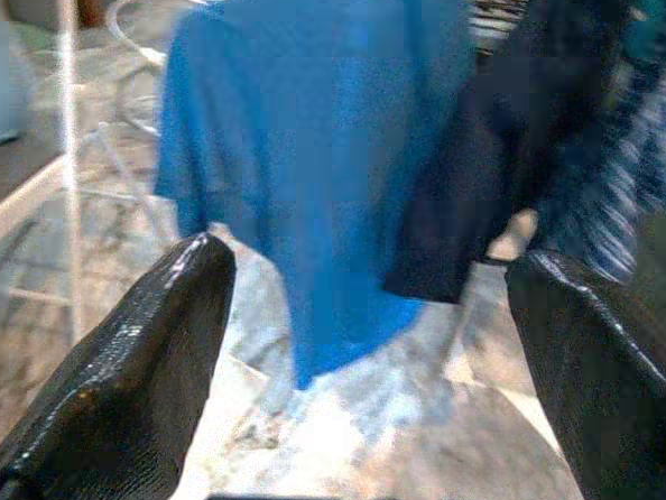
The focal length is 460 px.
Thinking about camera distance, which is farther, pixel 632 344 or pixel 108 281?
pixel 108 281

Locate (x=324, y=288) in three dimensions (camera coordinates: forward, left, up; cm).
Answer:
(55.5, 1.0, -4.7)

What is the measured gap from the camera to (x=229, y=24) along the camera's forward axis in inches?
13.62

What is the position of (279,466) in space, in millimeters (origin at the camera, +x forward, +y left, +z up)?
(772, 90, -368)

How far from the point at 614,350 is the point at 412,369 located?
0.88 m

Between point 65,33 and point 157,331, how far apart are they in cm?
79.2

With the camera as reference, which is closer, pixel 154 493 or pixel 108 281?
pixel 154 493

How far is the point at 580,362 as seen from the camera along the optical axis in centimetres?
7.6

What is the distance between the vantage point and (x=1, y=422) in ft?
2.62

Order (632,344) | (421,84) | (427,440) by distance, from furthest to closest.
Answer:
(427,440)
(421,84)
(632,344)

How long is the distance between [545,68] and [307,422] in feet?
2.22

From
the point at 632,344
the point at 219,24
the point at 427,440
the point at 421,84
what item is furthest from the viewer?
the point at 427,440

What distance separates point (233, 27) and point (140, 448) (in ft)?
1.15

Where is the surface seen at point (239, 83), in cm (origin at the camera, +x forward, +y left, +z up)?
(37.5, 7.7, 13.7)

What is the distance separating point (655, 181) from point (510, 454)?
1.928 ft

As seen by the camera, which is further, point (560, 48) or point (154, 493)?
point (560, 48)

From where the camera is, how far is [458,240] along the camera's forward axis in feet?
1.43

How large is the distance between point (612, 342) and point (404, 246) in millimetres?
374

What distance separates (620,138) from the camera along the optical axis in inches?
15.16

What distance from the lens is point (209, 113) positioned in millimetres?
374

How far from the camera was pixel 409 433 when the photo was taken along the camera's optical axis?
822 mm

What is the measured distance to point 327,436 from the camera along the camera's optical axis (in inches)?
31.92

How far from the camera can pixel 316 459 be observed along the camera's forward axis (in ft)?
2.57
